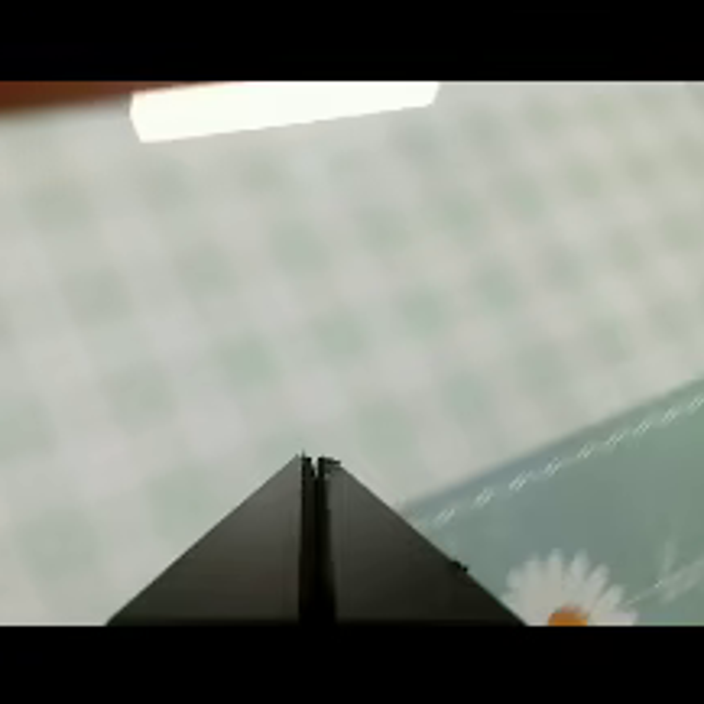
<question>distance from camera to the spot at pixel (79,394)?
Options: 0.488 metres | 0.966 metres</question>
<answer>0.488 metres</answer>
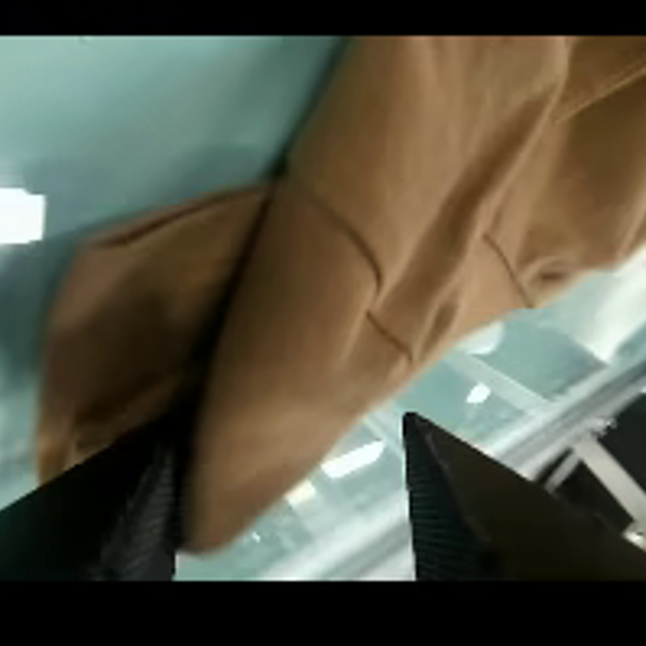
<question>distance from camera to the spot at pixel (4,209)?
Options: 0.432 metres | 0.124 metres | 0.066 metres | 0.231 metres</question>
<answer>0.124 metres</answer>
